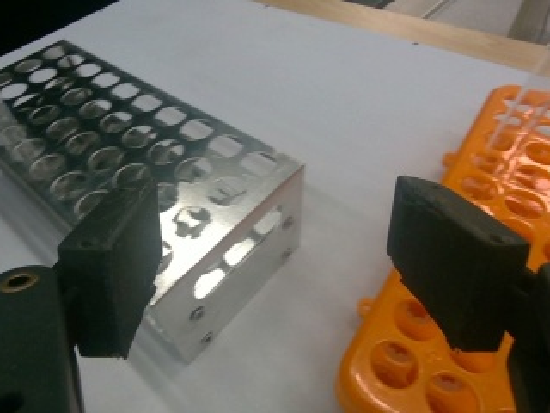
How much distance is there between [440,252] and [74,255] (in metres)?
0.074

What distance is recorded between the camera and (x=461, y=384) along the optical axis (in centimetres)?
14.9

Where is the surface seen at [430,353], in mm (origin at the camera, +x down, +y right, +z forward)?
(59, 62, 155)

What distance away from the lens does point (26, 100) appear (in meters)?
0.238

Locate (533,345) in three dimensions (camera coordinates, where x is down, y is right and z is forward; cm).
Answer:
(2.5, 4.6, 7.0)

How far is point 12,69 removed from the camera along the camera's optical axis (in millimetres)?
263

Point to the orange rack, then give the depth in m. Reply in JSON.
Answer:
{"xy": [537, 198], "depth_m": 0.205}

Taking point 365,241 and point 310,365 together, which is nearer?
point 310,365

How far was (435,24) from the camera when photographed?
0.469m

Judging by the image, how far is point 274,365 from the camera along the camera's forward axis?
19.9cm

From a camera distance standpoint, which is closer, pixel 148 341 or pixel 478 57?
pixel 148 341

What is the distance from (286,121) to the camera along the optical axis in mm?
331

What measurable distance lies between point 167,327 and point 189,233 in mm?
43

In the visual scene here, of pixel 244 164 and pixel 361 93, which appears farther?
pixel 361 93

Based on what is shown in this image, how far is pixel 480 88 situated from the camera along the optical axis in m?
0.351

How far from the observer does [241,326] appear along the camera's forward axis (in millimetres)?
213

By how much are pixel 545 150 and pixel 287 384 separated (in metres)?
0.199

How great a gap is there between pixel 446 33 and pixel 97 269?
0.506m

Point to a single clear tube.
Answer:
(547, 73)
